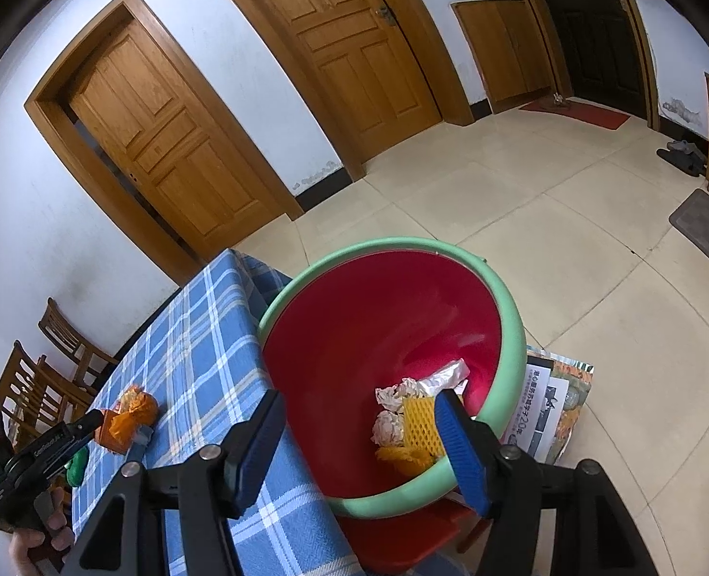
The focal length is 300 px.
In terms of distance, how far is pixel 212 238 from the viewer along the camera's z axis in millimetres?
1978

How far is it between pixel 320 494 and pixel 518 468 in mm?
117

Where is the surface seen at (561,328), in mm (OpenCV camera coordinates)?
(539, 90, 626)

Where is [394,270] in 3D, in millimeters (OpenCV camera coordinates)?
(41, -18, 300)

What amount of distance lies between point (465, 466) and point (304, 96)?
176.1cm

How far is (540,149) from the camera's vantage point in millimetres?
1187

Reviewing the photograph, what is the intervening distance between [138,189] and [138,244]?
0.453 metres

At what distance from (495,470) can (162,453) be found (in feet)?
0.928

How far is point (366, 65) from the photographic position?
154.1 cm

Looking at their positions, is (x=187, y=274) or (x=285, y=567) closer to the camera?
(x=285, y=567)

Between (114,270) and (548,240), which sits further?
(114,270)

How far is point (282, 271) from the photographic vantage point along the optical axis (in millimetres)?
1457

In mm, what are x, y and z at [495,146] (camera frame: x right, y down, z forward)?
(769, -808, 1374)

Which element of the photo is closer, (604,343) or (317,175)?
(604,343)

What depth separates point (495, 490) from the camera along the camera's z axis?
57mm

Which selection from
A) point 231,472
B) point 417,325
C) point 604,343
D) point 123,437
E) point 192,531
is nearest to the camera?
point 192,531

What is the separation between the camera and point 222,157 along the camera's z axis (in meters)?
1.635

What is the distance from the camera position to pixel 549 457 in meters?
0.268

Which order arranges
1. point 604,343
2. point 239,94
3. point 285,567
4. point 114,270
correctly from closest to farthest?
point 285,567 < point 604,343 < point 239,94 < point 114,270

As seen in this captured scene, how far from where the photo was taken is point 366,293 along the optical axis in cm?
32.7

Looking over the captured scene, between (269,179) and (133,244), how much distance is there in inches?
38.94

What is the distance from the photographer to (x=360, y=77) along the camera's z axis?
1580 mm

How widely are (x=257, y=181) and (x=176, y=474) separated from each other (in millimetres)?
1951
